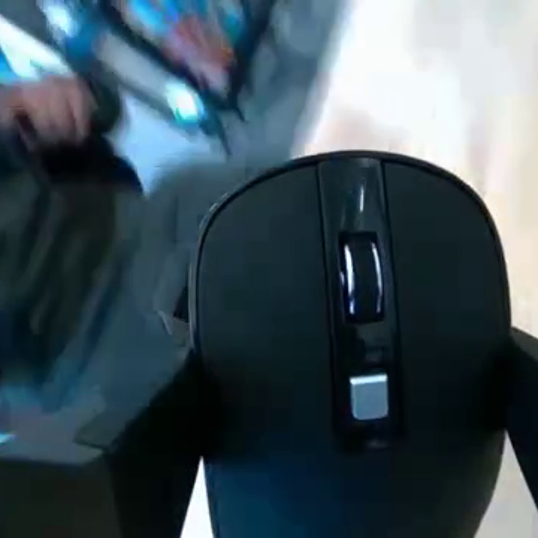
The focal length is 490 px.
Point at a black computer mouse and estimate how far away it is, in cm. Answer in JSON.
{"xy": [351, 293], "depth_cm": 8.7}
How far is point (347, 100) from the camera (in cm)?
34.3
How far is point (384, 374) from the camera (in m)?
0.087
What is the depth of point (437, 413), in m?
0.090
